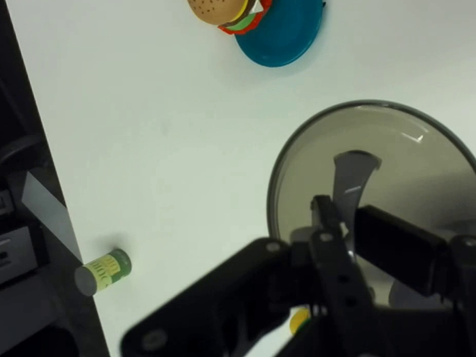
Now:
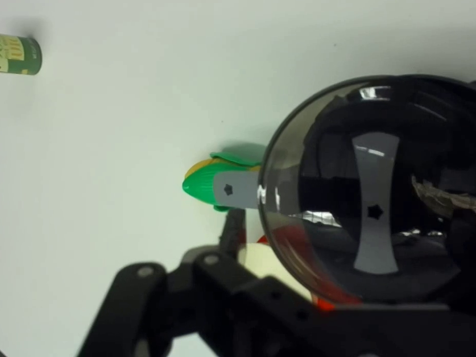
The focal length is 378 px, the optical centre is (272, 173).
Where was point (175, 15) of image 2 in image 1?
[236, 209]
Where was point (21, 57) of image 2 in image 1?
[118, 269]
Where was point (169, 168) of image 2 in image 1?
hidden
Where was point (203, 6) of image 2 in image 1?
[256, 199]
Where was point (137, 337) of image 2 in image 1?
on the gripper
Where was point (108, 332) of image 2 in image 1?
on the gripper
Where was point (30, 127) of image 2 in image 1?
[135, 315]
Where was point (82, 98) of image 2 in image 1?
[175, 283]
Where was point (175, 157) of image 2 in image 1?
hidden
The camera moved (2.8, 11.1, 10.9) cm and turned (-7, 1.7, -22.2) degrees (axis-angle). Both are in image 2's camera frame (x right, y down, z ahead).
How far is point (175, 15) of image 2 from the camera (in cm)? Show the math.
Match in image 1: (236, 209)
Lens distortion: small
Without the rotation = (236, 209) rotated by (7, -1.7, 22.2) degrees = (223, 145)
Shift in y = 145 − 15 = 130 px
Pixels from centre = 145 − 173 = -28 px
Depth = (focal length × move down − pixels from centre × move ahead) / shift = (378 × 11.1 − (-28) × 10.9) / 130 = (4195.8 − (-305.2)) / 130 = 4501 / 130 = 34.6 cm
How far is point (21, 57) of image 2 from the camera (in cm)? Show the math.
Match in image 1: (118, 269)
Lens distortion: small
Without the rotation = (118, 269) rotated by (7, -1.7, 22.2) degrees = (91, 156)
Shift in y = 156 − 57 = 99 px
Pixels from centre = 156 − 173 = -17 px
Depth = (focal length × move down − pixels from centre × move ahead) / shift = (378 × 11.1 − (-17) × 10.9) / 99 = (4195.8 − (-185.3)) / 99 = 4381.1 / 99 = 44.3 cm
